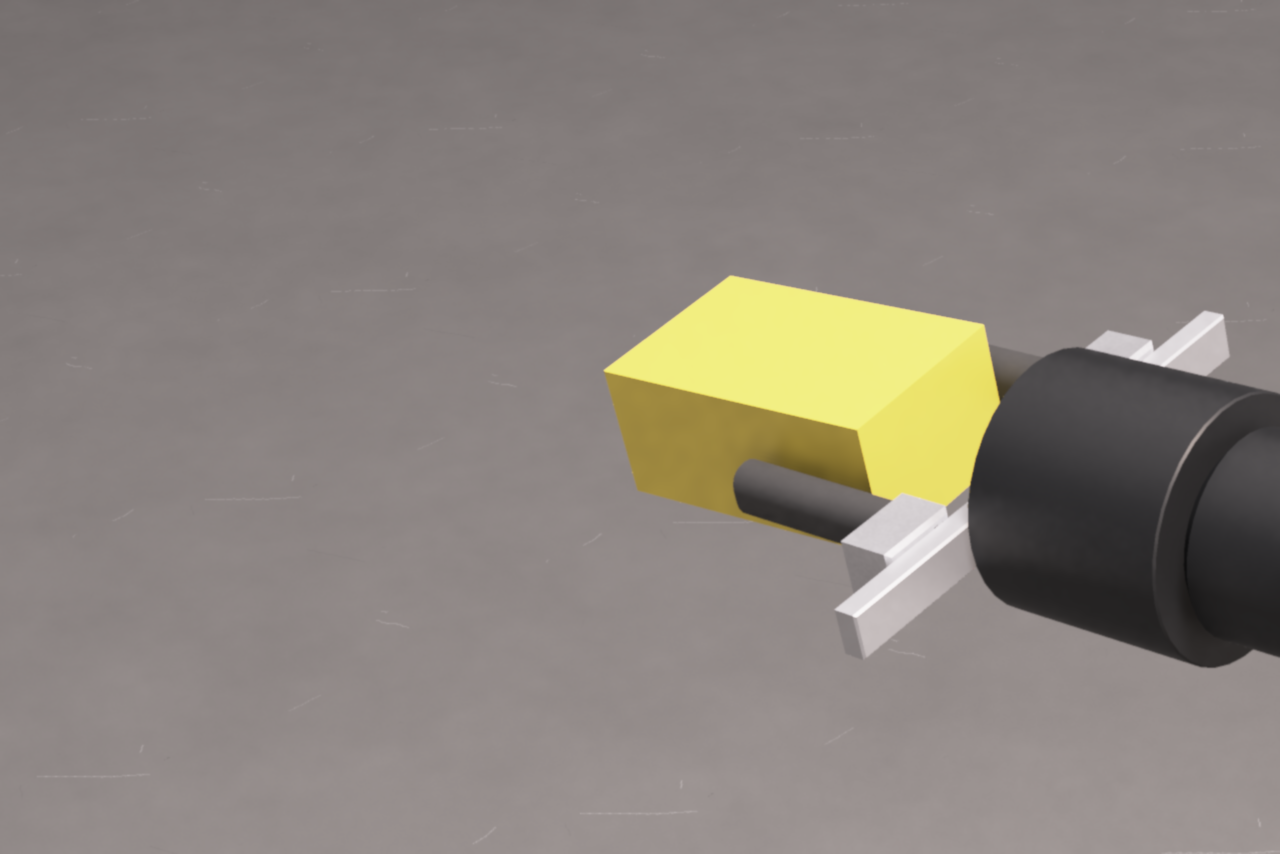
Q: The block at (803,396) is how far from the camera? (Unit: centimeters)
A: Its depth is about 64.2 cm.
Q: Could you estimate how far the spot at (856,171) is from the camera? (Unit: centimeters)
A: Estimated at 146.7 cm.
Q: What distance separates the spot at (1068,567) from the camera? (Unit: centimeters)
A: 58.4 cm.
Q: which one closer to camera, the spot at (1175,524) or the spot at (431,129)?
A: The spot at (1175,524) is nearer.
